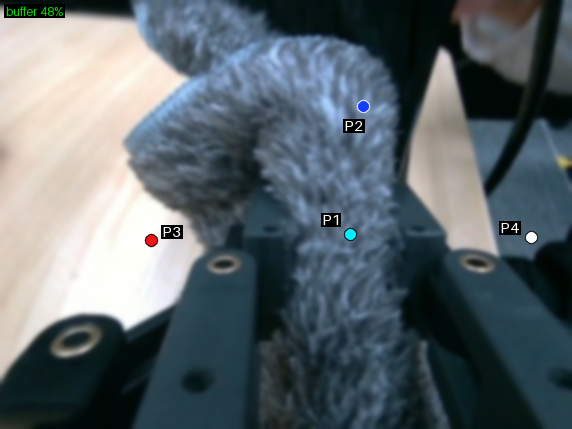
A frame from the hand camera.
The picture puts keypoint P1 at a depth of 8.6cm.
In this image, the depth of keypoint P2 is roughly 9.4cm.
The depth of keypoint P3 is 23.4cm.
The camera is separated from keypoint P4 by 113.2cm.
